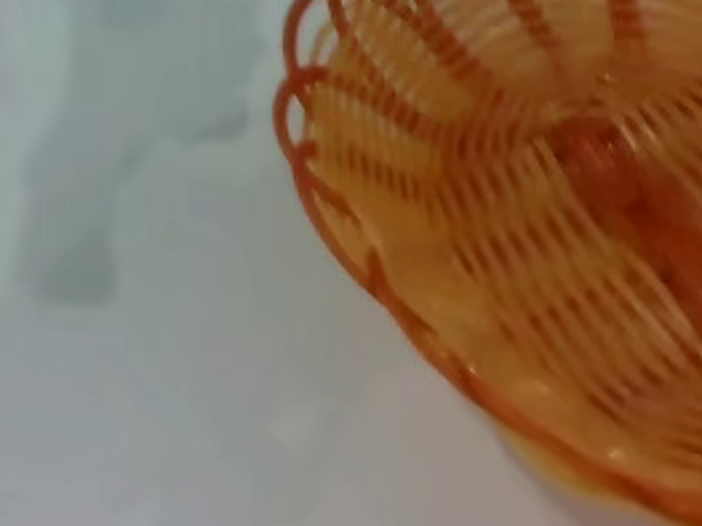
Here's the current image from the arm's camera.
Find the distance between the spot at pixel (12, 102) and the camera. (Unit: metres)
approximately 0.456 m

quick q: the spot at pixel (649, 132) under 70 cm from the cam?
yes

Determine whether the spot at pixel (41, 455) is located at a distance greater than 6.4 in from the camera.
yes

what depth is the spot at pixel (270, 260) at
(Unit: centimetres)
approximately 39.7 cm

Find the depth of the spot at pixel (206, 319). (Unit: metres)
approximately 0.389 m

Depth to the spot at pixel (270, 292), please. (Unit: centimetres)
approximately 39.0 cm

